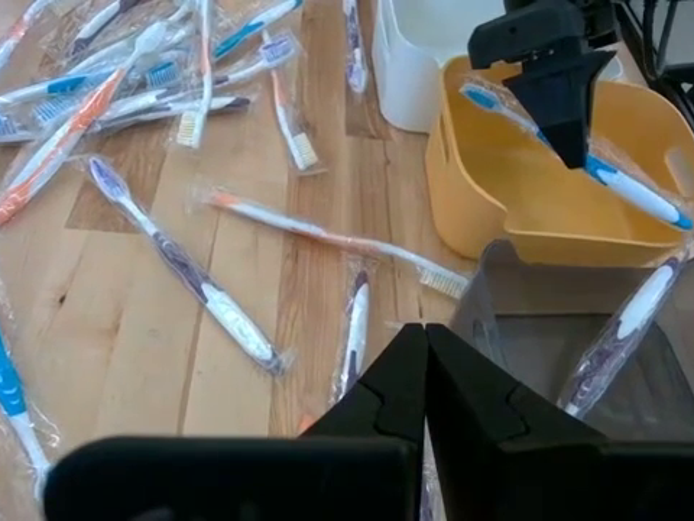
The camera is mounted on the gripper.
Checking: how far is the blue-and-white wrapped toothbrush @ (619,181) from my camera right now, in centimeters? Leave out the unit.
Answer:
29.7
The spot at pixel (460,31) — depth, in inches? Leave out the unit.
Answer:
18.3
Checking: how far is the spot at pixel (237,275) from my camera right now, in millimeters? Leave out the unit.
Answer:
304
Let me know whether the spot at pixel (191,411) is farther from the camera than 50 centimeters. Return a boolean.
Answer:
False
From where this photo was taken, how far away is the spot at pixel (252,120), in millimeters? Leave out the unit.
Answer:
378
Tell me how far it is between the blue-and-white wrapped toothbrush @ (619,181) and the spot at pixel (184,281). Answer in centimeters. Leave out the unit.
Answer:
28.6
